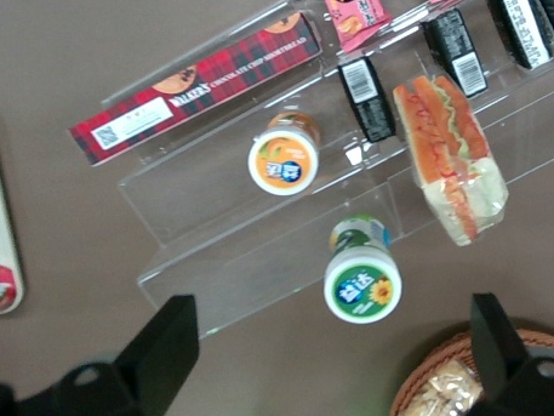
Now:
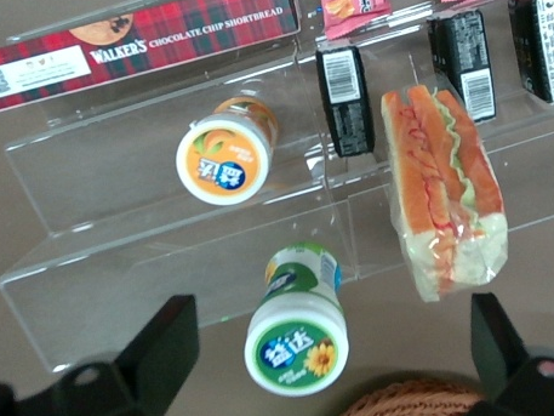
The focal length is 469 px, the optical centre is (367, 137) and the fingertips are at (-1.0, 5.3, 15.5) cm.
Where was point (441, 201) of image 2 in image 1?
[445, 158]
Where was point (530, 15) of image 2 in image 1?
[498, 3]
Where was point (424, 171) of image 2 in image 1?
[431, 139]
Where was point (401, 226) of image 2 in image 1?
[420, 180]
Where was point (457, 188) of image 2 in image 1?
[455, 146]
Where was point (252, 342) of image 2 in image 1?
[329, 286]
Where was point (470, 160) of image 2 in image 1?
[464, 124]
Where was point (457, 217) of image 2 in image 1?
[457, 166]
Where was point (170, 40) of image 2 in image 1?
[225, 79]
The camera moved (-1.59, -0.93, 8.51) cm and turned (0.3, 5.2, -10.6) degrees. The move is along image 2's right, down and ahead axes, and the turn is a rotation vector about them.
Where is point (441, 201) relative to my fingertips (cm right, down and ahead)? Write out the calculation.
In image 1: (445, 158)
Lens distortion: small
Corrected for the turn = (445, 158) rotated by (-0.3, -5.2, 10.6) degrees = (397, 170)
Shift in x = 397 - 441 = -44 px
Pixels from centre = 397 - 367 = 30 px
Depth = (focal length * move right - pixels from centre * move ahead) / shift = (469 * (-1.59) - 30 * 8.51) / (-44) = (-745.71 - 255.3) / (-44) = -1001.01 / (-44) = 22.8 cm
Right of the camera = (x - centre x) * depth / focal length = (441 - 367) * 22.8 / 469 = 3.6 cm
Down from the camera = (y - centre y) * depth / focal length = (201 - 137) * 22.8 / 469 = 3.1 cm
Offset = (right, down, depth) - fingertips = (3.6, 3.1, 22.8) - (-1.0, 5.3, 15.5) = (4.6, -2.2, 7.3) cm
Between the fingers? no
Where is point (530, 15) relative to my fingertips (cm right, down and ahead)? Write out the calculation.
In image 1: (498, 3)
Lens distortion: small
Corrected for the turn = (498, 3) rotated by (-0.3, -5.2, 10.6) degrees = (475, 31)
Shift in x = 475 - 530 = -55 px
Pixels from centre = 475 - 367 = 108 px
Depth = (focal length * move right - pixels from centre * move ahead) / shift = (469 * (-1.59) - 108 * 8.51) / (-55) = (-745.71 - 919.08) / (-55) = -1664.79 / (-55) = 30.3 cm
Right of the camera = (x - centre x) * depth / focal length = (530 - 367) * 30.3 / 469 = 10.5 cm
Down from the camera = (y - centre y) * depth / focal length = (15 - 137) * 30.3 / 469 = -7.9 cm
Offset = (right, down, depth) - fingertips = (10.5, -7.9, 30.3) - (-1.0, 5.3, 15.5) = (11.5, -13.2, 14.8) cm
Between the fingers? no
